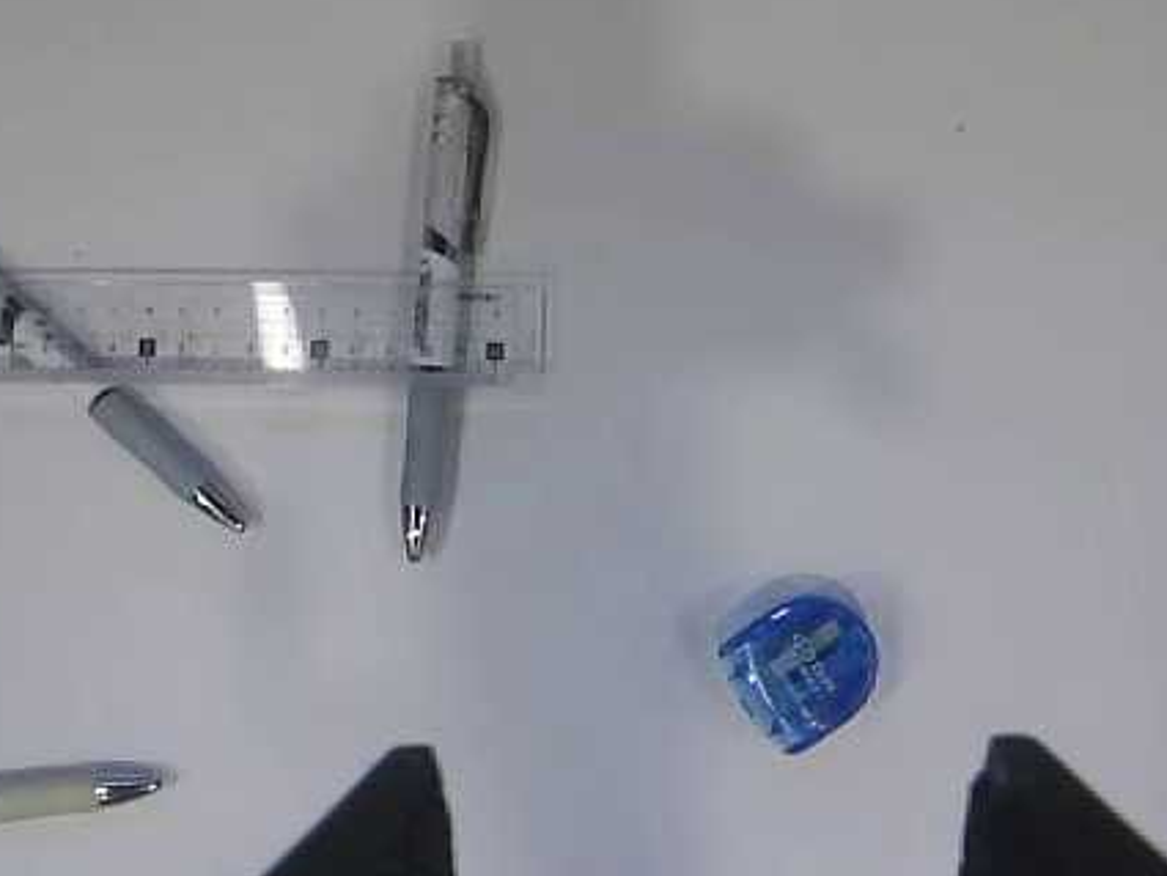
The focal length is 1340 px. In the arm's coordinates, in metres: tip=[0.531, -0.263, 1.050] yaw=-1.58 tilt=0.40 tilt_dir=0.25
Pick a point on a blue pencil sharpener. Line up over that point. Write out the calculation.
Blue pencil sharpener: pixel (800, 665)
Spot straight below the gripper: (778, 546)
Error right in the image ≈ 0.006 m
Error up in the image ≈ -0.030 m
Image right, in the arm's axes = (cos(yaw), sin(yaw)) = (cos(-1.58), sin(-1.58)) = (-0.009, -1.000)
Image up, in the arm's axes = (-sin(yaw), cos(yaw)) = (1.000, -0.009)
Move = error right × image right + error up × image up = 0.006 × (-0.009, -1.000) + (-0.030) × (1.000, -0.009) = (-0.030, -0.006) m
Target = tip + move = (0.531, -0.263) + (-0.030, -0.006) = (0.501, -0.269) m
Length of the move = √((-0.030)² + (-0.006)²) = 0.031 m
Lined up to begin with (within 0.02 m)? 0.031 ≥ 0.02, so no
